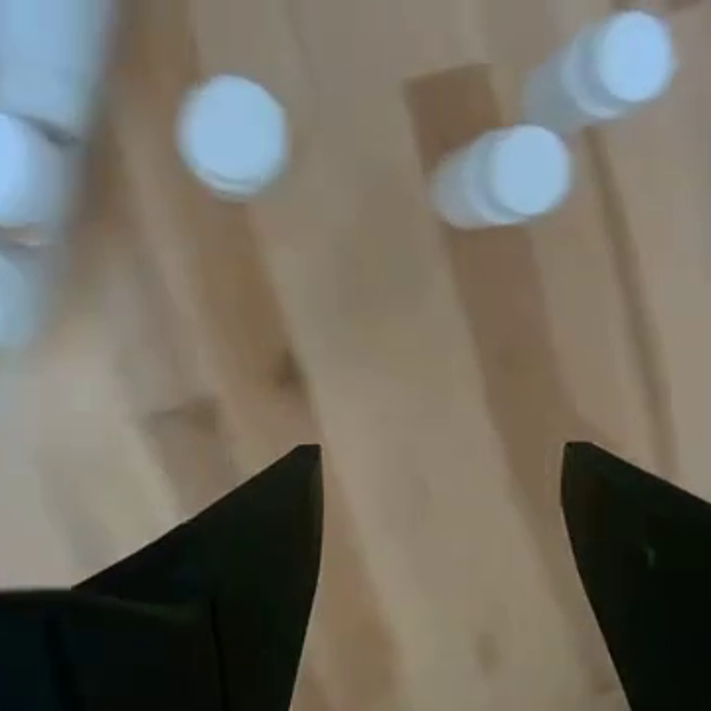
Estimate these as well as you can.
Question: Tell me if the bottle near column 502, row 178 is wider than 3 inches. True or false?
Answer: False.

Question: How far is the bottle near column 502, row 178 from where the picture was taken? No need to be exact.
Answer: ~10 inches.

